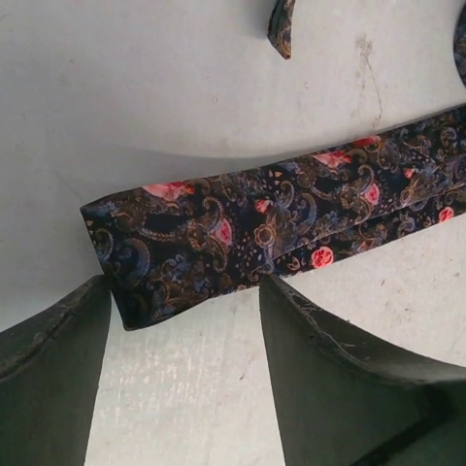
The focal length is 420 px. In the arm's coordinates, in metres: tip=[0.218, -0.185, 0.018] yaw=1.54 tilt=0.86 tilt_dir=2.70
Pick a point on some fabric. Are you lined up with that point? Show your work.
Fabric: pixel (191, 237)
Spot straight below the gripper: (177, 283)
Offset right in the image ≈ 0.000 m
Offset up in the image ≈ 0.017 m
Image right, in the arm's axes = (cos(yaw), sin(yaw)) = (cos(1.54), sin(1.54)) = (0.031, 1.000)
Image up, in the arm's axes = (-sin(yaw), cos(yaw)) = (-1.000, 0.031)
Move = offset right × image right + offset up × image up = 0.000 × (0.031, 1.000) + 0.017 × (-1.000, 0.031) = (-0.017, 0.001) m
New position = tip + move = (0.218, -0.185) + (-0.017, 0.001) = (0.201, -0.184) m
Length of the move = √((-0.017)² + 0.001²) = 0.017 m
Lined up (within 0.02 m)? 0.017 < 0.02, so yes
